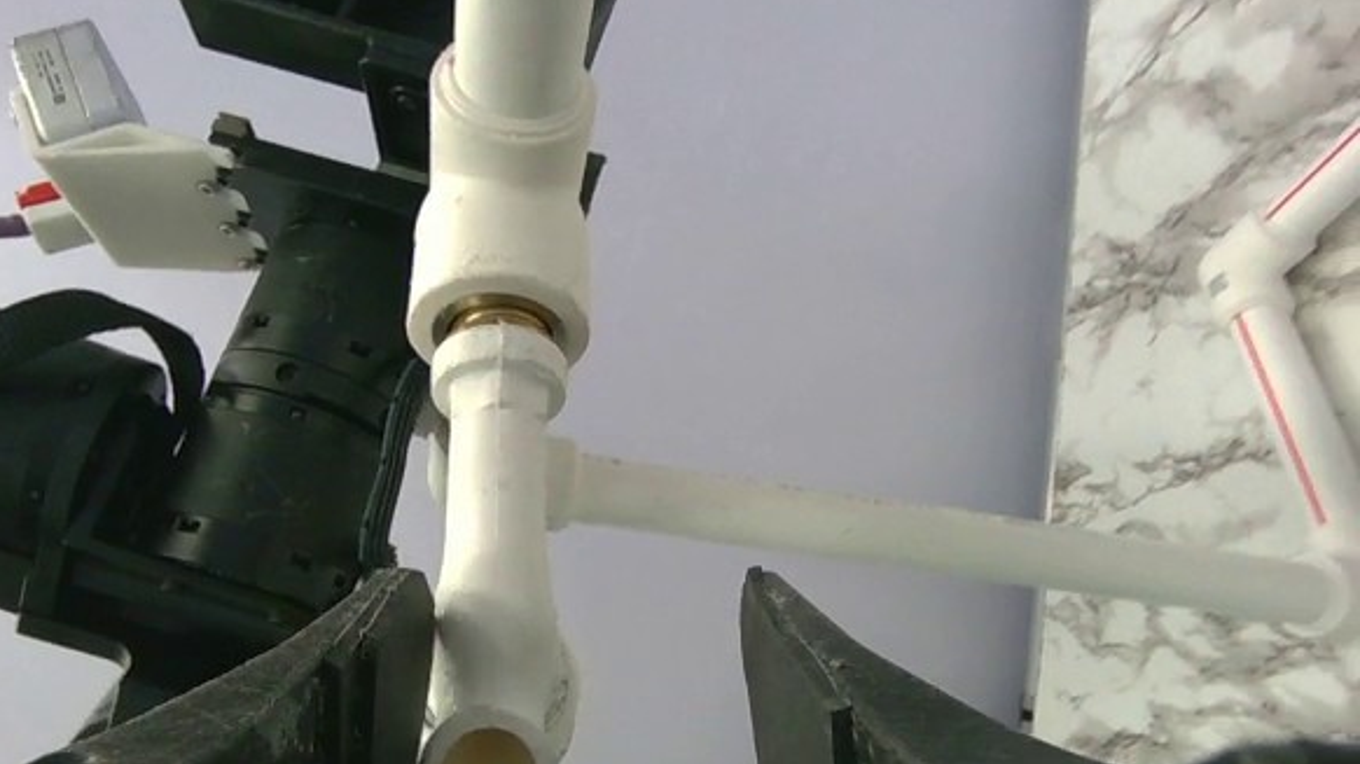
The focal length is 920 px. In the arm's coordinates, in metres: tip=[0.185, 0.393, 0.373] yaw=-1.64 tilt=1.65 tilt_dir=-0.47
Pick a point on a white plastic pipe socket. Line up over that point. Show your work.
White plastic pipe socket: pixel (505, 688)
Where the gripper would land: (583, 598)
Gap right in the image ≈ -0.011 m
Gap up in the image ≈ -0.011 m
Image right, in the arm's axes = (cos(yaw), sin(yaw)) = (cos(-1.64), sin(-1.64)) = (-0.069, -0.998)
Image up, in the arm's axes = (-sin(yaw), cos(yaw)) = (0.998, -0.069)
Move = gap right × image right + gap up × image up = -0.011 × (-0.069, -0.998) + (-0.011) × (0.998, -0.069) = (-0.010, 0.012) m
New position = tip + move = (0.185, 0.393) + (-0.010, 0.012) = (0.175, 0.405) m
Length of the move = √((-0.010)² + 0.012²) = 0.016 m
Lined up already (within 0.02 m)? 0.016 < 0.02, so yes
